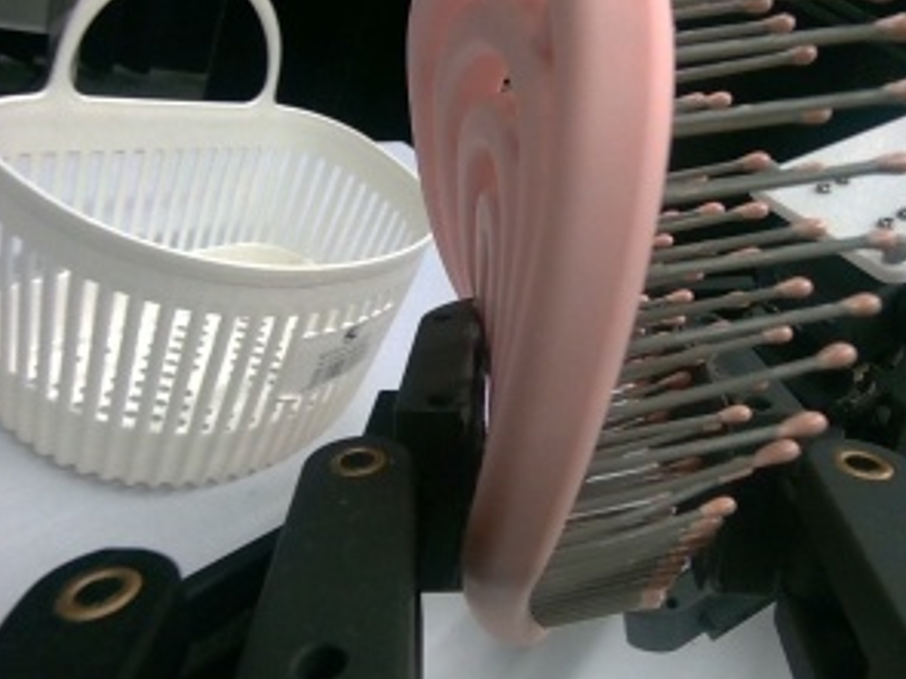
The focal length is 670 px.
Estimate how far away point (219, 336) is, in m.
0.198
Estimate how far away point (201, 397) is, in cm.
21.2
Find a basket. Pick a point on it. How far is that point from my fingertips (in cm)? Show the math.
Where the fingertips would meet: pixel (566, 358), depth ≈ 11.4 cm
Basket: pixel (201, 228), depth ≈ 29.9 cm
Forward = object depth - fingertip depth = 29.9 - 11.4 = 18.5 cm
Right of the fingertips ≈ -14.9 cm
Down from the fingertips ≈ -4.6 cm
Total distance = √(forward² + right² + down²) = √(18.5² + (-14.9)² + (-4.6)²) = 24.2 cm
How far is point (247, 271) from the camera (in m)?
0.185
